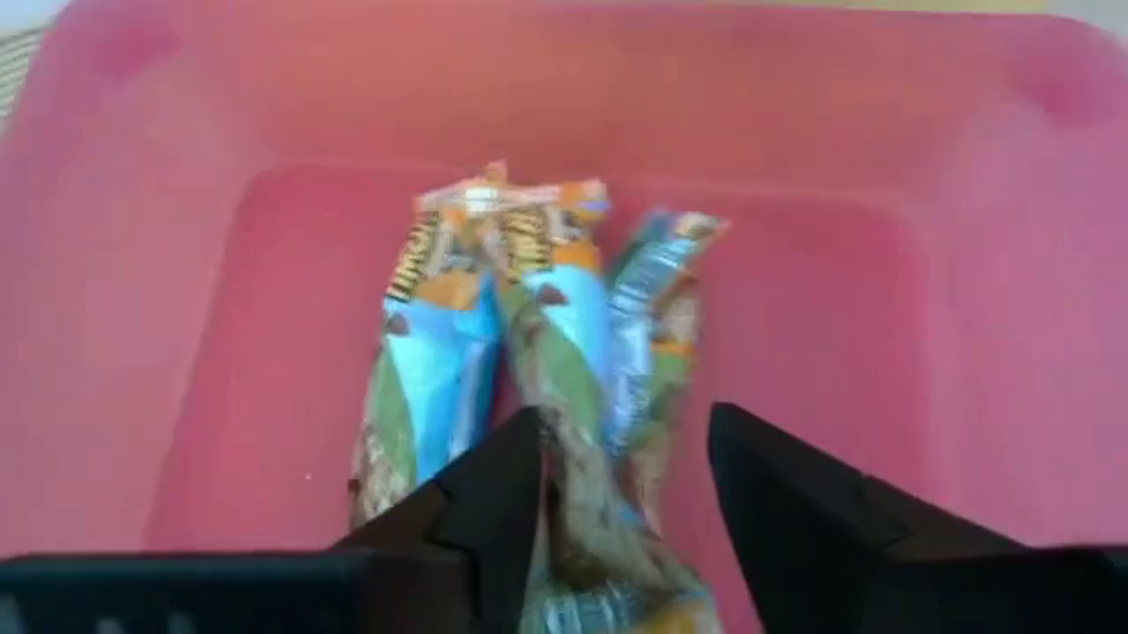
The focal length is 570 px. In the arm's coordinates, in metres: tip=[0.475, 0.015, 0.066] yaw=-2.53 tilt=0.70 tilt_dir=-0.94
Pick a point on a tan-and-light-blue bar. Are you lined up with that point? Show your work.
Tan-and-light-blue bar: pixel (584, 493)
Spot straight below the gripper: (617, 434)
Offset right in the image ≈ -0.007 m
Offset up in the image ≈ -0.012 m
Image right, in the arm's axes = (cos(yaw), sin(yaw)) = (cos(-2.53), sin(-2.53)) = (-0.819, -0.574)
Image up, in the arm's axes = (-sin(yaw), cos(yaw)) = (0.574, -0.819)
Move = offset right * image right + offset up * image up = -0.007 * (-0.819, -0.574) + (-0.012) * (0.574, -0.819) = (-0.001, 0.014) m
Goal = tip + move = (0.475, 0.015) + (-0.001, 0.014) = (0.474, 0.029) m
Length of the move = sqrt((-0.001)^2 + 0.014^2) = 0.014 m
Lined up (within 0.02 m)? 0.014 < 0.02, so yes
